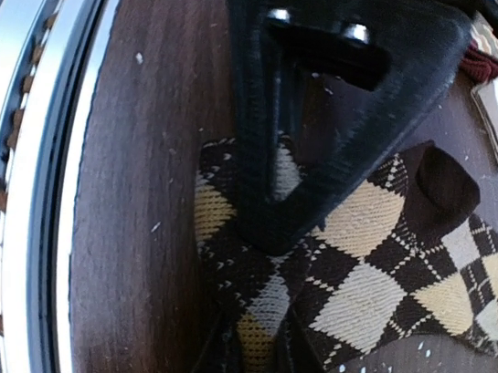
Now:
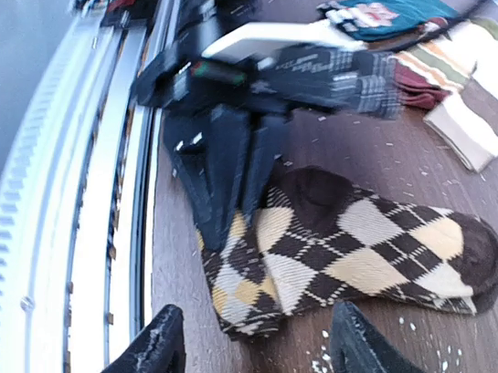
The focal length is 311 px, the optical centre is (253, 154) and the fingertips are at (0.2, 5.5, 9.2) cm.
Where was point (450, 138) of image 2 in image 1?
[491, 123]
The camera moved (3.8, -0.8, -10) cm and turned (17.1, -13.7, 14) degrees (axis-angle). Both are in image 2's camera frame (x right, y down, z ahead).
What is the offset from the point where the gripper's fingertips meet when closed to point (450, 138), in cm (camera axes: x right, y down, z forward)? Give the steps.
Same point in image 1: (491, 123)
Lens distortion: too large to triangulate
Depth ≈ 24.9 cm
Right of the camera ≈ 18.2 cm
Down from the camera ≈ -1.5 cm
From the fingertips = (right, down, depth) - fingertips = (18.2, -1.5, 24.9) - (0.2, 5.5, 9.2) = (18.0, -7.0, 15.7) cm
Between the fingers? no
